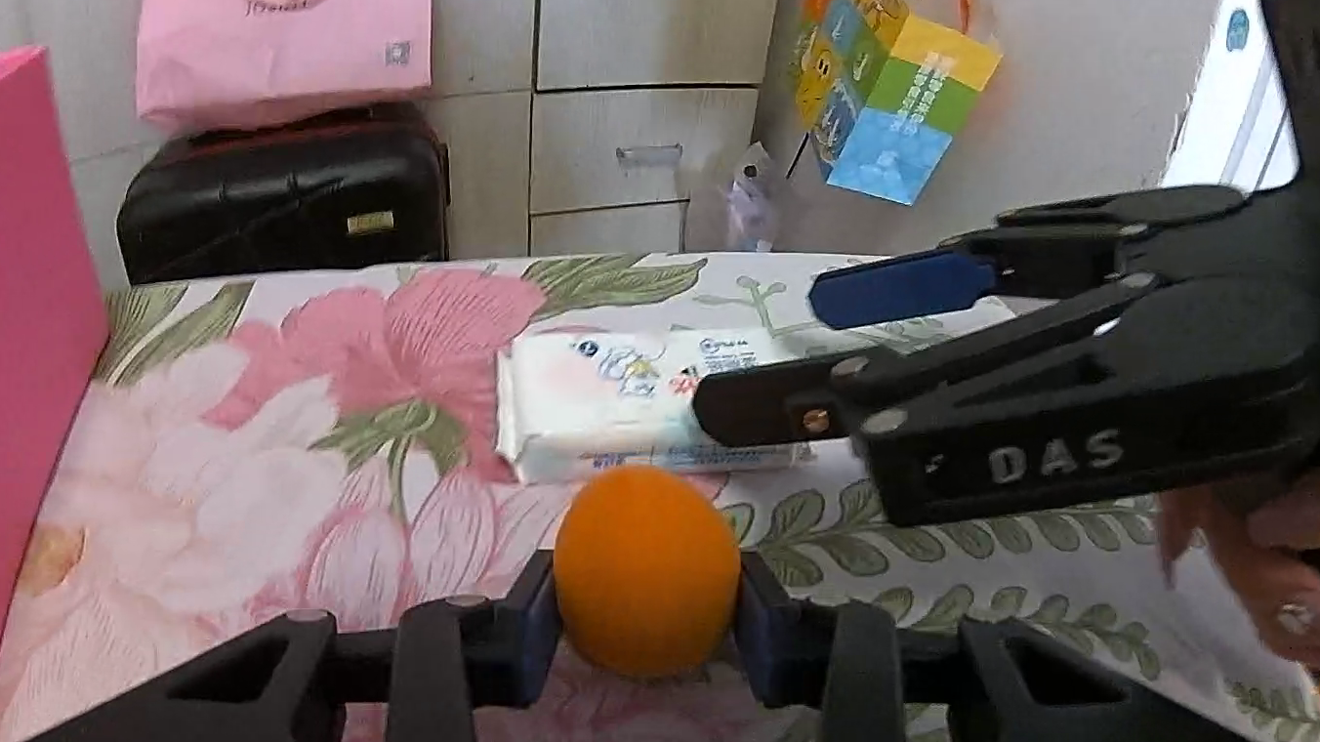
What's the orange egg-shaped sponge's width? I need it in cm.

The estimated width of the orange egg-shaped sponge is 3.3 centimeters.

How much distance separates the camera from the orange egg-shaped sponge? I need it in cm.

The z-distance from the camera to the orange egg-shaped sponge is 12.0 centimeters.

